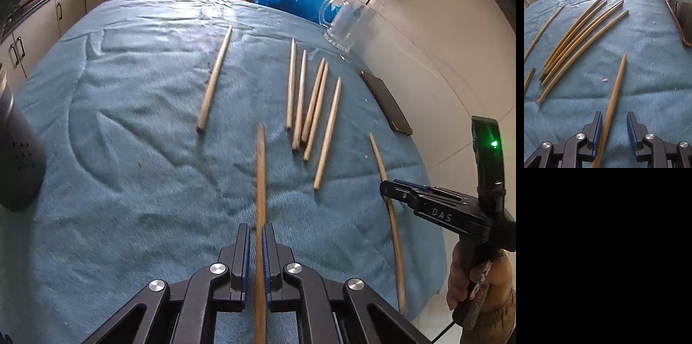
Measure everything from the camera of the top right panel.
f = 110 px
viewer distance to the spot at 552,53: 187 mm
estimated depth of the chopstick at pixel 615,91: 138 mm
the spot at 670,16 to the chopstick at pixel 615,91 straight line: 197 mm
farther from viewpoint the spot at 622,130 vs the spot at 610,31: The spot at 610,31
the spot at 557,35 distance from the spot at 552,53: 55 mm
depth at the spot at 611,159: 109 mm
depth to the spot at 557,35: 212 mm
